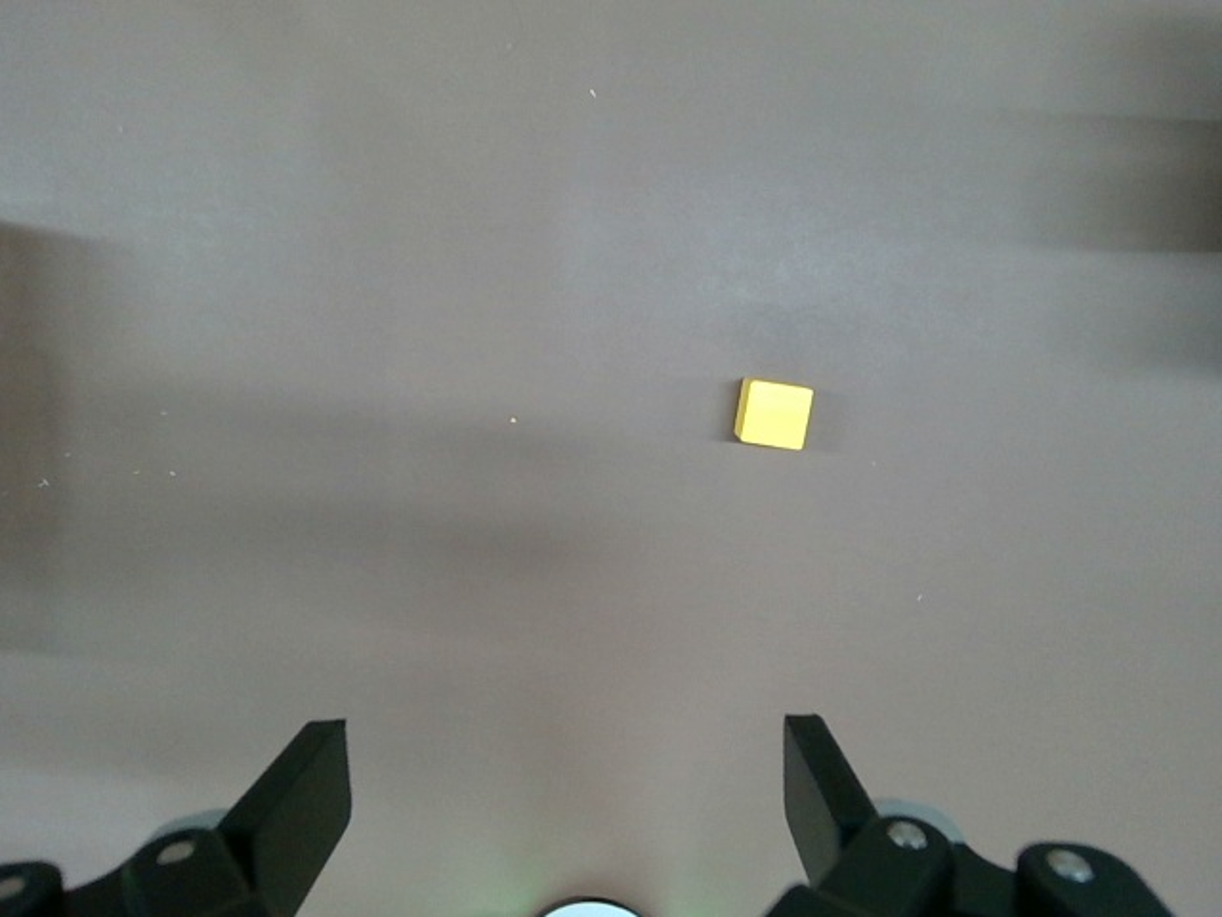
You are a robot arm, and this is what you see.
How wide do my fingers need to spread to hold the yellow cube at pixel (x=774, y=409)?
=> Approx. 5.4 centimetres
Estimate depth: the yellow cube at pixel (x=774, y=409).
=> Approx. 58.7 centimetres
